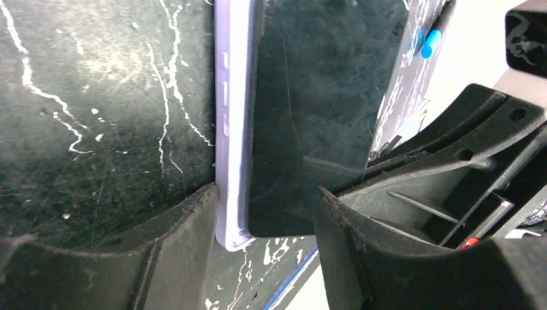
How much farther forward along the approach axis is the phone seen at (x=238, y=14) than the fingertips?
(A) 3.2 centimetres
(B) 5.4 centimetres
A
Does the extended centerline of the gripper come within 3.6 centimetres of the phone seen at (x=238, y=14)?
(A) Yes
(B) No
B
